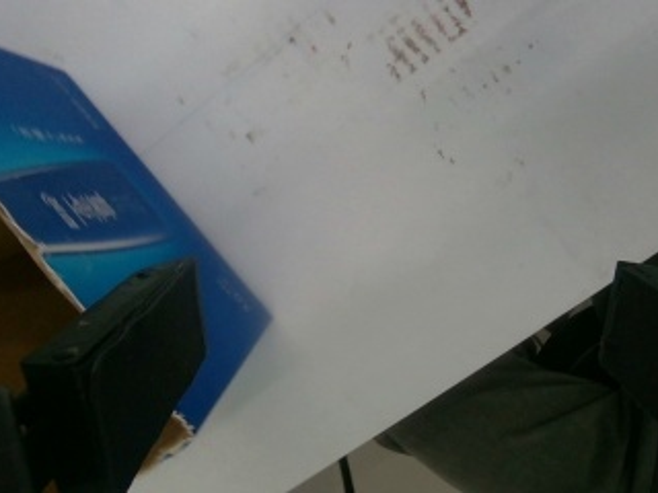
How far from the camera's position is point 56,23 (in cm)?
33.9

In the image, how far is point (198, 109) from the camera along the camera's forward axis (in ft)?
1.118

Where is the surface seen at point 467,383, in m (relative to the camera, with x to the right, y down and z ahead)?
(0.142, 0.139, 0.446)

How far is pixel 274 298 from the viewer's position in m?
0.362

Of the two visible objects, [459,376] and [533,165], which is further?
[459,376]

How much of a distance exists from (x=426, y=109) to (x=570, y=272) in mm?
169

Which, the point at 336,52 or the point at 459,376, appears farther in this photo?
the point at 459,376

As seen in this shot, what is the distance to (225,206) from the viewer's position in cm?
35.2

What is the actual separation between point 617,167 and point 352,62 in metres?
0.213

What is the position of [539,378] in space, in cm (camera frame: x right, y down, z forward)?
(21.9, 13.8, 45.0)

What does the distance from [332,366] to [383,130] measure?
0.634ft

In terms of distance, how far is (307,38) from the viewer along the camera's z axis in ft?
1.065

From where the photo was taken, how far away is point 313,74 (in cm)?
32.9

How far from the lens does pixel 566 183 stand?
32.7 cm

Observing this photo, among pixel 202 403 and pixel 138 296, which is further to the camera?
pixel 202 403

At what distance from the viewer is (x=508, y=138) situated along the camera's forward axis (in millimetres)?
325

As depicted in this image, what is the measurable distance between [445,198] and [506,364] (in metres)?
0.220

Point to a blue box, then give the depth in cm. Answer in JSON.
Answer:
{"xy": [95, 206], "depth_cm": 25.7}
